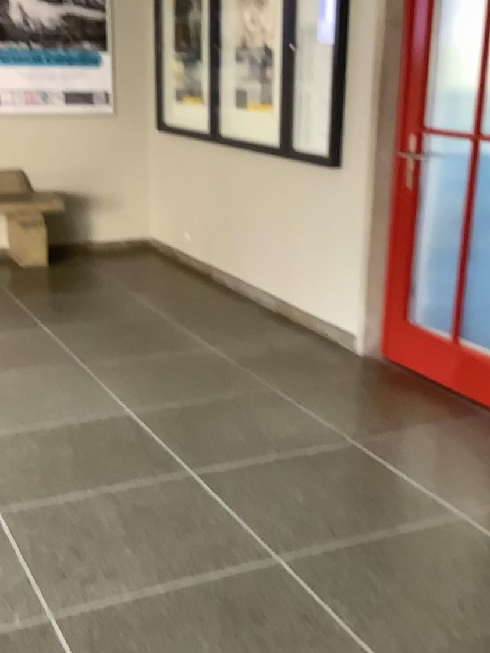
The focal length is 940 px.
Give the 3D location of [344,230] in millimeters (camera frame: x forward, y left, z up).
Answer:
(4770, -499, 478)

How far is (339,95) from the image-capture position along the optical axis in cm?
469

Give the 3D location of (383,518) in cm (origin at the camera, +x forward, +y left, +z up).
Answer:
(304, -46, -63)

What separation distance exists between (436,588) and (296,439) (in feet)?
3.75

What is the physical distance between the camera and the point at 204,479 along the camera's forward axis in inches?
131

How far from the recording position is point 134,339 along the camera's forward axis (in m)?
4.93

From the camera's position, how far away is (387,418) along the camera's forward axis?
12.8ft

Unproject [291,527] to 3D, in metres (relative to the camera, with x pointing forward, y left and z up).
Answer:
(2.98, -0.15, -0.65)

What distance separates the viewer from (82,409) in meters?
3.96

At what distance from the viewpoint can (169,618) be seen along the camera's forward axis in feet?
8.08

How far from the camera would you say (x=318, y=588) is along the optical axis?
8.61ft

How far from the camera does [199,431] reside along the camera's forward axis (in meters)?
3.75

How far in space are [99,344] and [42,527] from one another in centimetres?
197

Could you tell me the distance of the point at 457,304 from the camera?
4.13m

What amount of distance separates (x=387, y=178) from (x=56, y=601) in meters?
2.65
